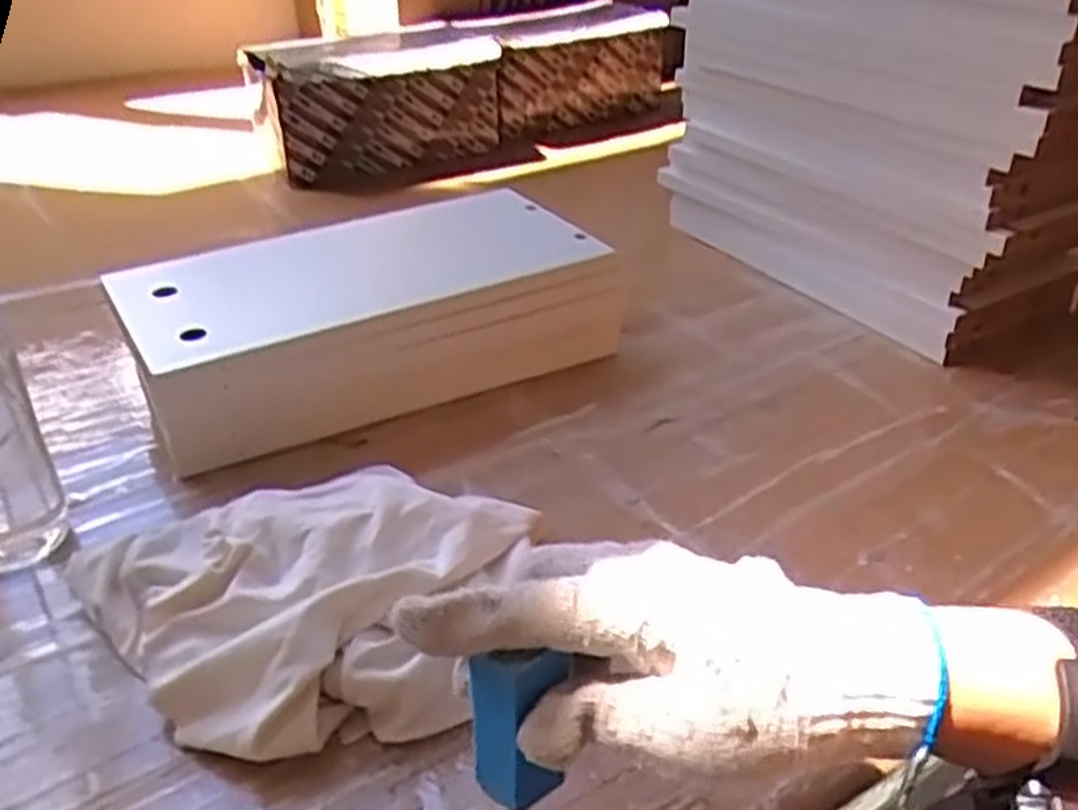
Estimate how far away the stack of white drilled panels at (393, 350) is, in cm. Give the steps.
Opposite edges: (140, 383), (613, 250)
Physical span ≈ 32.7 cm
Apparent span = √((613 - 140)² + (383 - 250)²) = 491 px
Focal length ≈ 930 px
Depth = focal length · physical span / apparent span = 930 · 32.7 / 491 = 61.9 cm
